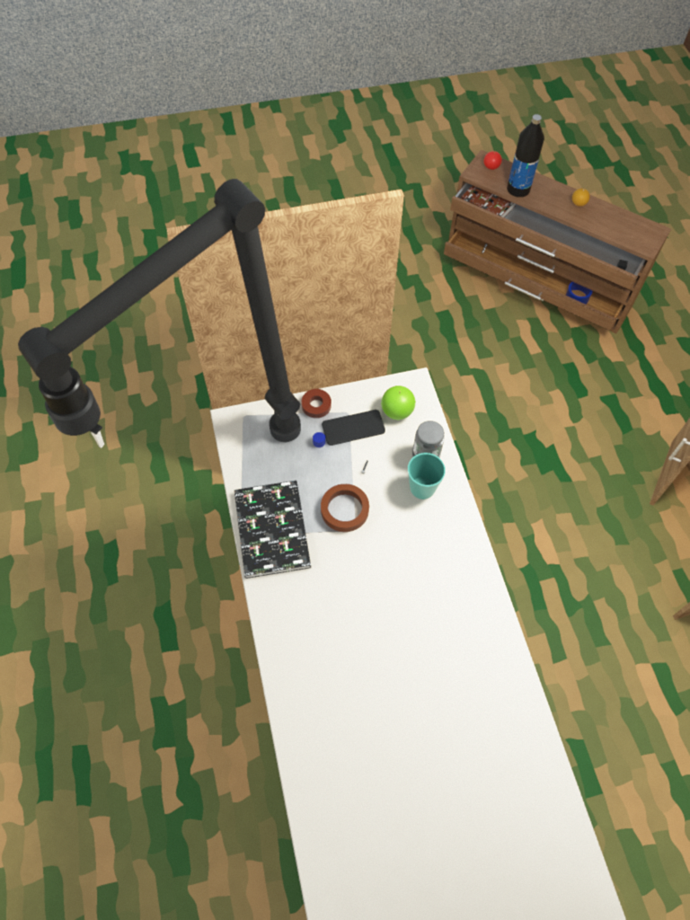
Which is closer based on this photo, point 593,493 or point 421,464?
point 421,464

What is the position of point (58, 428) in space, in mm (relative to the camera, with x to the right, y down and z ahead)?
(-478, -53, 1304)

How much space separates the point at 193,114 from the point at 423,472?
9.140 feet

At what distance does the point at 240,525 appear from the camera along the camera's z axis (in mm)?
1699

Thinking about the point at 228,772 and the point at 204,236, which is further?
the point at 228,772

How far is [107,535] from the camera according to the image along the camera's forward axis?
2698mm

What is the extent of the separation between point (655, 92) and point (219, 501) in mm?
3016

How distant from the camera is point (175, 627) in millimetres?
2543

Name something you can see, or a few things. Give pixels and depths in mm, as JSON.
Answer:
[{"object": "book", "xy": [271, 529], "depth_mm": 1695}, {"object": "phone", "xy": [353, 427], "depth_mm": 1832}]

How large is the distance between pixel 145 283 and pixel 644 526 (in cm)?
211.7

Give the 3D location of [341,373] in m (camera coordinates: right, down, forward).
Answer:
(-0.010, -0.269, 2.421)

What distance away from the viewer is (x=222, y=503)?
2.762m

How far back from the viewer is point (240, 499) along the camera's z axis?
1.730 metres

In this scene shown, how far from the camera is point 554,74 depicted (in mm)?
3952

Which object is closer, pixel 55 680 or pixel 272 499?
pixel 272 499

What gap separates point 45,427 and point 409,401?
1681 millimetres

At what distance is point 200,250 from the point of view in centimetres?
119.7

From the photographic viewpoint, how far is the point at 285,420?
5.784ft
